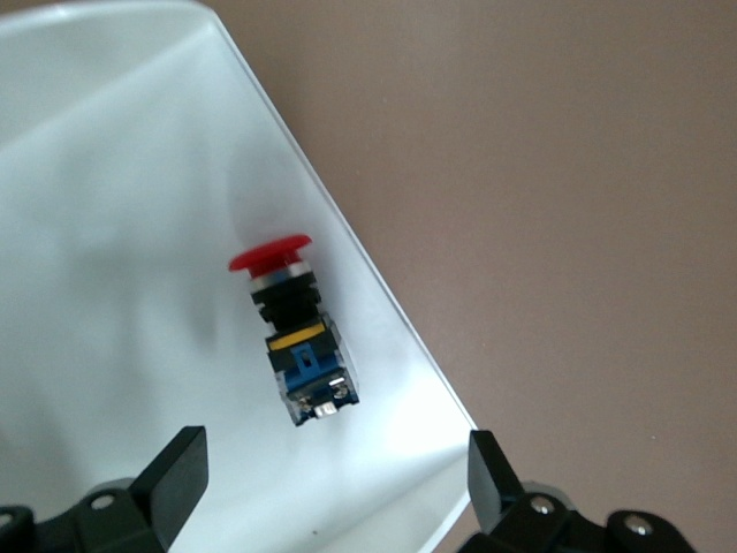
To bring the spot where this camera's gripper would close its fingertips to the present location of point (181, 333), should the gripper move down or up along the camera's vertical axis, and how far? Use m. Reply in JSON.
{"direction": "up", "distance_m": 0.032}

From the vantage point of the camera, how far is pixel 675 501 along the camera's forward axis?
14.77 inches

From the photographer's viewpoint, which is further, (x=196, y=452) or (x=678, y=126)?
(x=678, y=126)

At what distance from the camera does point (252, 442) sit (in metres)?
0.22

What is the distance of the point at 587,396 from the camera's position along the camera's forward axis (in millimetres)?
373

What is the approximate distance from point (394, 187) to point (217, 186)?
17.6 centimetres

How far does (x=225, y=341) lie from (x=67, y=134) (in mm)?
131

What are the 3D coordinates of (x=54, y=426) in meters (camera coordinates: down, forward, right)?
(0.075, 0.224, -0.161)

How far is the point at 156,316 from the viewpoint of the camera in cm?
22.4

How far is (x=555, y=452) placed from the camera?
0.37m

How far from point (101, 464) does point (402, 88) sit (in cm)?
33.3

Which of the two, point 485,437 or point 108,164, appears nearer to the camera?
point 485,437

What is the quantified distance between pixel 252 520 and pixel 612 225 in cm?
34.6

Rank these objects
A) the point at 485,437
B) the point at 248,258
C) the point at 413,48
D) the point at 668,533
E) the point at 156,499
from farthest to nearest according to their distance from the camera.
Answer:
the point at 413,48 > the point at 248,258 > the point at 485,437 > the point at 156,499 > the point at 668,533

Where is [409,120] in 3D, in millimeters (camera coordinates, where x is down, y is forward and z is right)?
(-131, 368, 31)

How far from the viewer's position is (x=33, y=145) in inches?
8.68

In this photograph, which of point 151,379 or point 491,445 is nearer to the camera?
point 491,445

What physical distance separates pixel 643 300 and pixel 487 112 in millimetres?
206

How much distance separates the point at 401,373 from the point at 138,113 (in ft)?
0.61

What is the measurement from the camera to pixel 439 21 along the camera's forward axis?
1.208ft

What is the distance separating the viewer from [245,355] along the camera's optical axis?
223 millimetres

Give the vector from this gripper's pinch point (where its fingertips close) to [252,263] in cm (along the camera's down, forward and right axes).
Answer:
(-6.6, 3.3, -4.2)

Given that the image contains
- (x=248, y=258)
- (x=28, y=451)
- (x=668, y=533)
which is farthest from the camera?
(x=28, y=451)

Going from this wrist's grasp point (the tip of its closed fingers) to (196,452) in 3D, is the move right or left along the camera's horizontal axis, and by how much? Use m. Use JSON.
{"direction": "left", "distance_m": 0.045}

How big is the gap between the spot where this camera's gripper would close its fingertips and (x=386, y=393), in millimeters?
61

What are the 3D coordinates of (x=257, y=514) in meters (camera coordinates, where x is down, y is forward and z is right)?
(0.120, 0.225, -0.058)

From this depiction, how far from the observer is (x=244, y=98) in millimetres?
223
